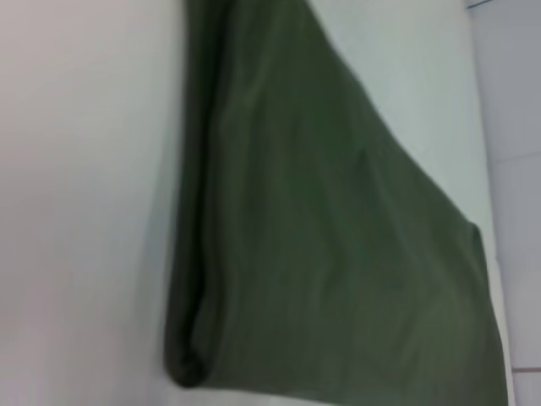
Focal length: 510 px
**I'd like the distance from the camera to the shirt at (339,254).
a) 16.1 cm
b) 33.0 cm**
b)

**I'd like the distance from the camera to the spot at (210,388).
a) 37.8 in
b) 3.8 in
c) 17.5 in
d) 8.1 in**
d)

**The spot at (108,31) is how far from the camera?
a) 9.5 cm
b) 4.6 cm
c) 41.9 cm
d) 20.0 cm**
d)

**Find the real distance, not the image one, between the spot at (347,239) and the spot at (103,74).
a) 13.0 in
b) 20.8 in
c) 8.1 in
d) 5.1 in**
c)

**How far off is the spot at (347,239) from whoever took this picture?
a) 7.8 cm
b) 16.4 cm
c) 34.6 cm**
c)

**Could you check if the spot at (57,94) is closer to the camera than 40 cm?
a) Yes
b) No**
a)

